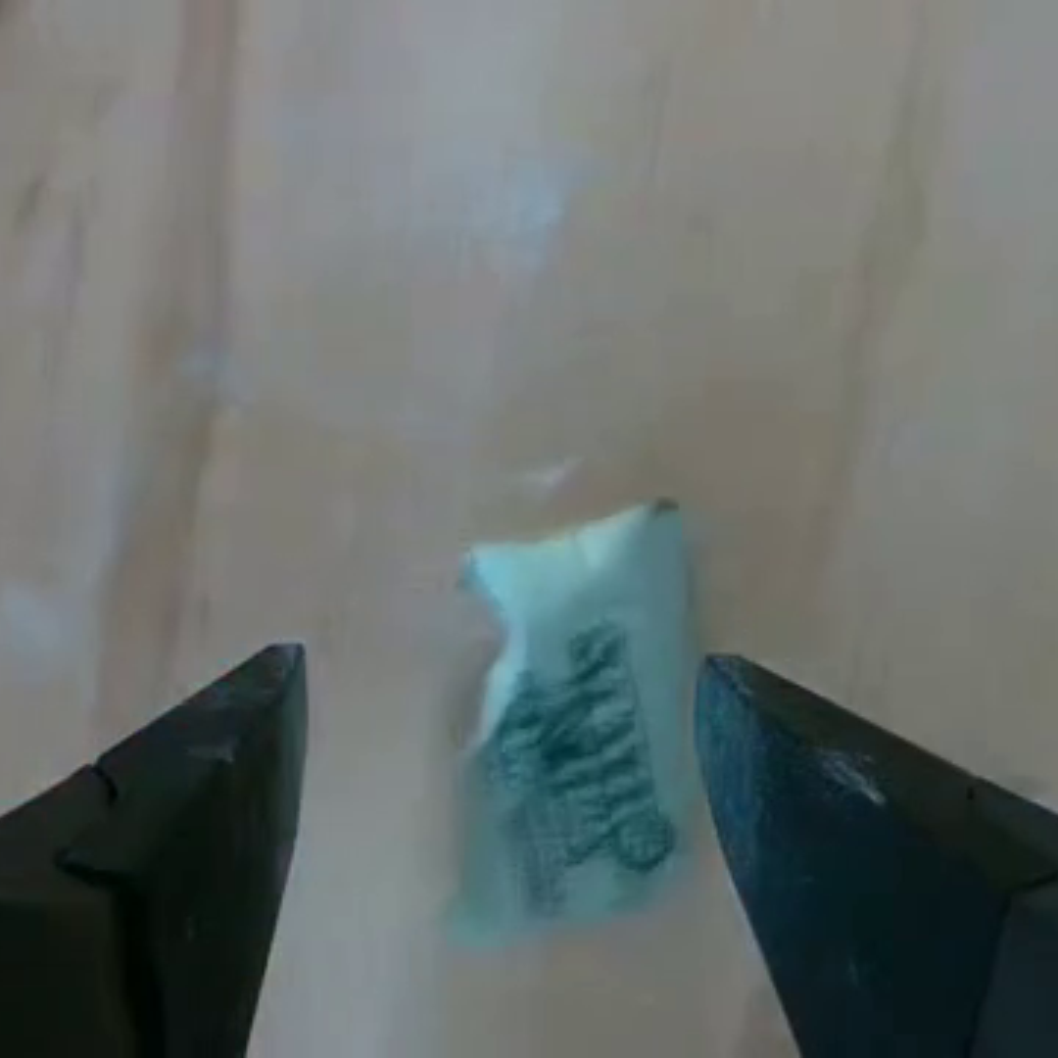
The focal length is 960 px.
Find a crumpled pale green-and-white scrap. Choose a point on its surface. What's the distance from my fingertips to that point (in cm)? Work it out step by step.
Where the fingertips would meet: at (518, 704), depth ~ 11.0 cm
Crumpled pale green-and-white scrap: at (577, 756), depth ~ 12.2 cm
Ahead = object depth - fingertip depth = 12.2 - 11.0 = 1.2 cm
Right of the fingertips ~ 0.9 cm
Down from the fingertips ~ 0.9 cm
Total distance = sqrt(ahead**2 + right**2 + down**2) = sqrt(1.2**2 + 0.9**2 + 0.9**2) = 1.7 cm
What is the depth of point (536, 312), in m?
0.116
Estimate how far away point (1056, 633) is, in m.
0.123
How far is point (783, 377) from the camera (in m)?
0.118
